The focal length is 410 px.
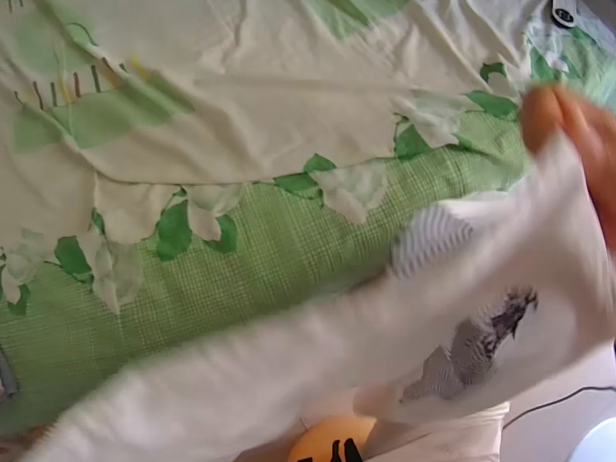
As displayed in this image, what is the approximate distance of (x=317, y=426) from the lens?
78.7 centimetres

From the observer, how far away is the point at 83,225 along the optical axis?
0.47 m

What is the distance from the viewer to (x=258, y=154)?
1.563 ft

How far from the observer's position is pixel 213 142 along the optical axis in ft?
1.60

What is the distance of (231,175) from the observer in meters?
0.47

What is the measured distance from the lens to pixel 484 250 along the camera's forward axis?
0.11 meters

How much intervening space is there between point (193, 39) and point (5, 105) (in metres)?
0.34

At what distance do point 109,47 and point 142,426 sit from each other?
0.62 meters

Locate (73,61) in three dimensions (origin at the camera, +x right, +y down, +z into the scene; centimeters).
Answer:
(-37.1, -27.9, 54.6)

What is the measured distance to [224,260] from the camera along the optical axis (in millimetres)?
450

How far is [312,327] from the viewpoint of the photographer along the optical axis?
107 mm

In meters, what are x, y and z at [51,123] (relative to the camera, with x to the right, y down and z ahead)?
(-0.378, -0.162, 0.511)

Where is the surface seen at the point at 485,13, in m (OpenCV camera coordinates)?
(0.286, -0.320, 0.522)

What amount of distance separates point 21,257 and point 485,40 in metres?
0.72

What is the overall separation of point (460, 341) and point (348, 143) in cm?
25.5

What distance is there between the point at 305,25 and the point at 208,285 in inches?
15.05

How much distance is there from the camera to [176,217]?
0.46m
